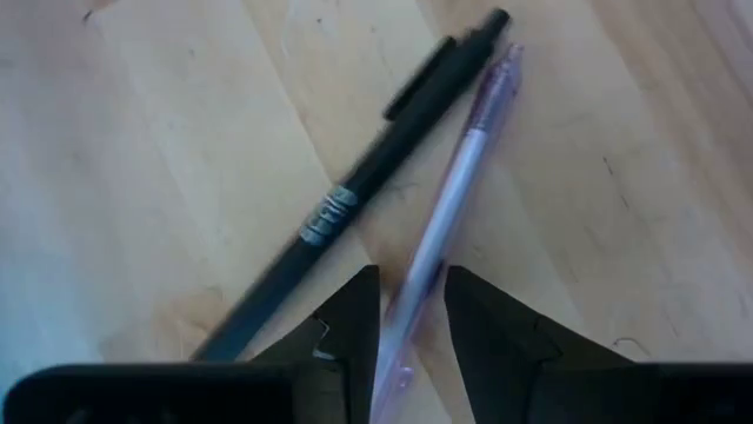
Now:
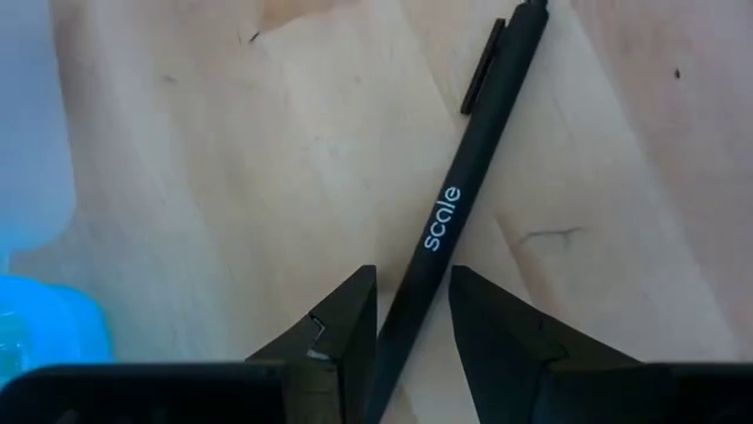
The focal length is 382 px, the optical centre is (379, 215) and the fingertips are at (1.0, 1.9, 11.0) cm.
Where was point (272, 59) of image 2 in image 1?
[107, 40]
